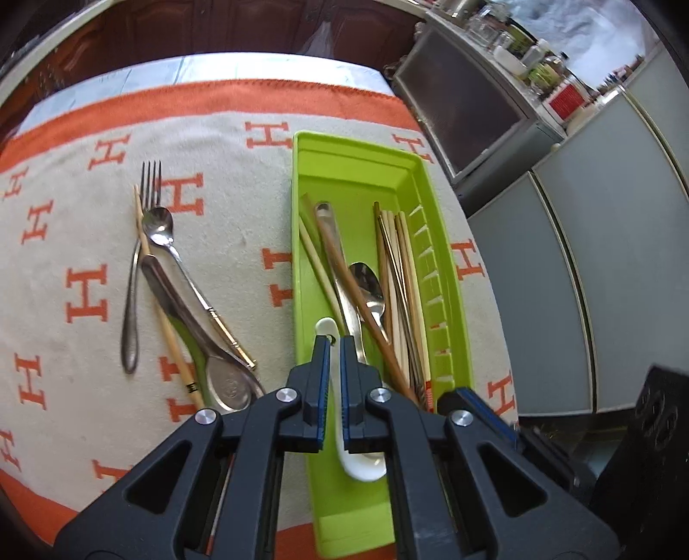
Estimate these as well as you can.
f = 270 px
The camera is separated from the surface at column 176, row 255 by 16.8 centimetres.
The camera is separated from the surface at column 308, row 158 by 20.6 centimetres.
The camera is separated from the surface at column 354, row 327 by 18.2 centimetres.
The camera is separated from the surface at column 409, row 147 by 29.4 centimetres.
